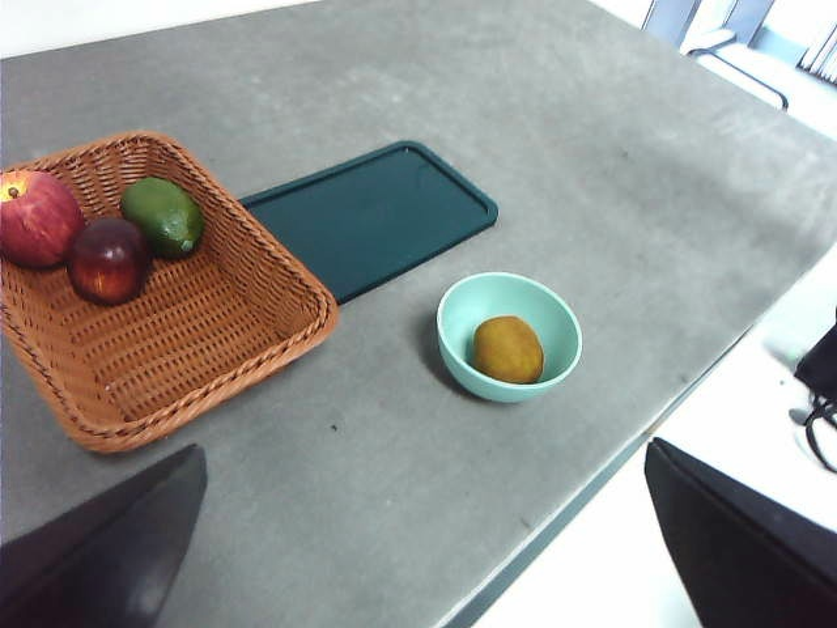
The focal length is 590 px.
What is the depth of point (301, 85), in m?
0.768
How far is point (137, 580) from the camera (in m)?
0.099
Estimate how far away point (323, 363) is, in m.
0.492
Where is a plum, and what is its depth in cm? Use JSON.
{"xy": [109, 259], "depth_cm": 45.0}
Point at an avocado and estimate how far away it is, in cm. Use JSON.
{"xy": [164, 216], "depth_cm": 49.1}
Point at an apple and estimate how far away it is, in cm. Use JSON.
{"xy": [38, 217], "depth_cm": 45.2}
